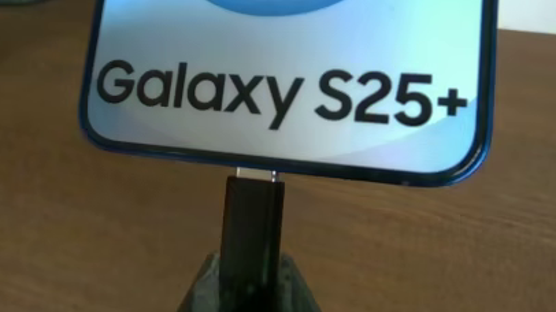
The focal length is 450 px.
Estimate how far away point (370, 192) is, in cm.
36.8
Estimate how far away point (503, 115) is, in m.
0.403
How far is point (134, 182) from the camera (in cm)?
41.0
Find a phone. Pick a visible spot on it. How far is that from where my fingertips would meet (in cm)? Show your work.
Where the fingertips would meet: at (258, 273), depth ≈ 9.5 cm
Phone: at (292, 56), depth ≈ 8.2 cm
Forward = object depth - fingertip depth = 8.2 - 9.5 = -1.3 cm
Right of the fingertips ≈ 0.6 cm
Down from the fingertips ≈ -4.5 cm
Straight-line distance = sqrt(forward^2 + right^2 + down^2) = sqrt((-1.3)^2 + 0.6^2 + (-4.5)^2) = 4.7 cm
